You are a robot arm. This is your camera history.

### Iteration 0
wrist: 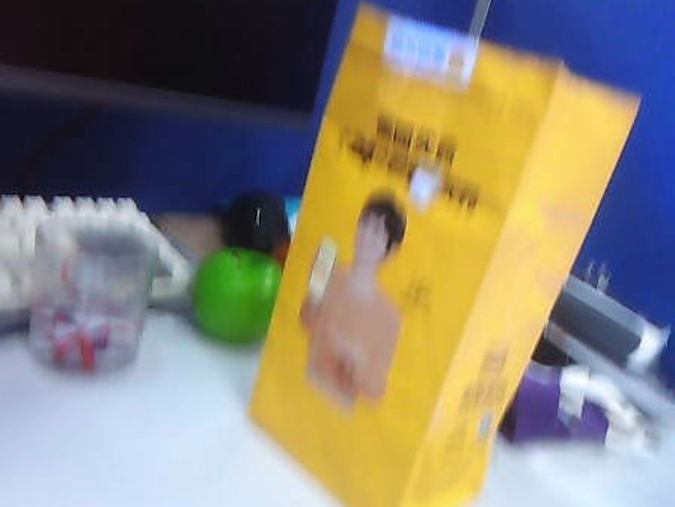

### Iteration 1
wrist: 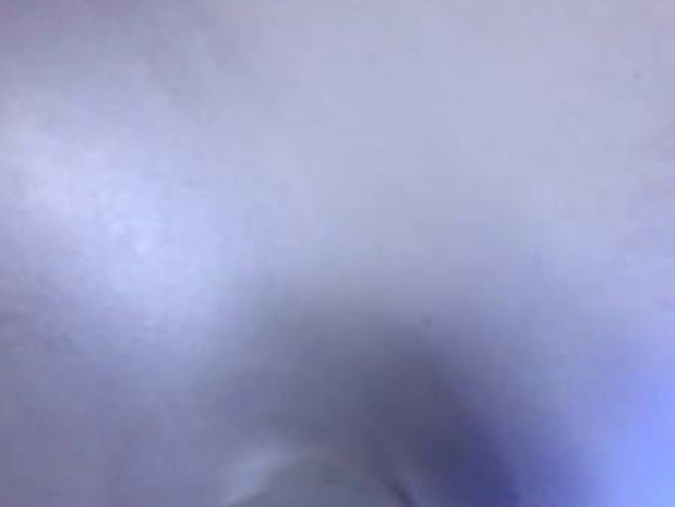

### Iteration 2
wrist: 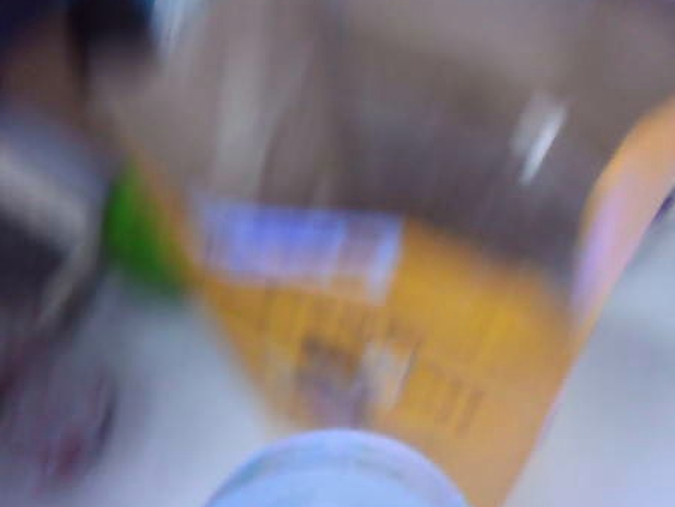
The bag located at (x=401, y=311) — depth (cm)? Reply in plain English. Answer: Maybe 17.9 cm.
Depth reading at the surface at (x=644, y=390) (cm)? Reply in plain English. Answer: Close to 40.8 cm.
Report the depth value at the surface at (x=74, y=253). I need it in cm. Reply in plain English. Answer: Close to 45.9 cm.
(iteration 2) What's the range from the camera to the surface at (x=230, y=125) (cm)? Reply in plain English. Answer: The camera is 23.7 cm from the surface at (x=230, y=125).
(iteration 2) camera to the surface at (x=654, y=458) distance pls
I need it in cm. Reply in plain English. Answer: 38.7 cm from the camera.
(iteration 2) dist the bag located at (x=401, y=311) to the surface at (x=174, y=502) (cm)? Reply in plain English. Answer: Somewhere around 28.9 cm.
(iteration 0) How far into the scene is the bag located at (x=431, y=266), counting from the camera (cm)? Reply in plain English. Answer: Looks like 37.1 cm.
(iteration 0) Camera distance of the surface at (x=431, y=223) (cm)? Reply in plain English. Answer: 37.1 cm from the camera.
